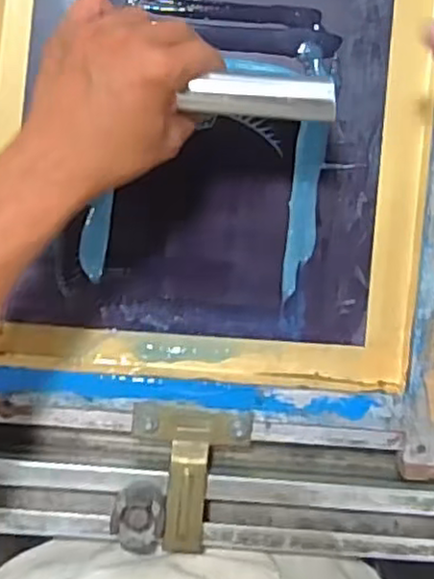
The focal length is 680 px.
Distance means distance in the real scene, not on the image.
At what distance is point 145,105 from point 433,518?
15.36 inches

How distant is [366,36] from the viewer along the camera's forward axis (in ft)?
1.581

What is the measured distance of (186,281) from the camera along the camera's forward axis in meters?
0.526

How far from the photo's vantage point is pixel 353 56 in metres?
0.486

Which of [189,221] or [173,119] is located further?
[189,221]

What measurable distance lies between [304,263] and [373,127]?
0.377 ft

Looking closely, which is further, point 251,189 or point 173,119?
point 251,189

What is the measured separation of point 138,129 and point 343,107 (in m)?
0.201

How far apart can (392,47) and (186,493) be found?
35.3 centimetres

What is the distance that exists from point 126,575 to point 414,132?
0.368 metres

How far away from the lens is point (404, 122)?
0.502 metres

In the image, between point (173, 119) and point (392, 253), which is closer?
point (173, 119)

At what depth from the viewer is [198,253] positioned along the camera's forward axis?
523 mm

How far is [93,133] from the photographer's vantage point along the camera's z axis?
0.349 metres

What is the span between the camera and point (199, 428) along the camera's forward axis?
516 millimetres

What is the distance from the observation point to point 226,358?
532 mm

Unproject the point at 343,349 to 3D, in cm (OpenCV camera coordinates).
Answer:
(9.7, 4.1, 53.7)

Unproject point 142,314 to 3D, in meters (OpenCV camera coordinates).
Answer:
(-0.055, 0.014, 0.527)

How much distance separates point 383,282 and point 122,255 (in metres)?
0.199

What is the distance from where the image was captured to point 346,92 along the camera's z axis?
49.3 cm

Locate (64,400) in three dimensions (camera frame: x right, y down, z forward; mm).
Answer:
(-107, 73, 517)
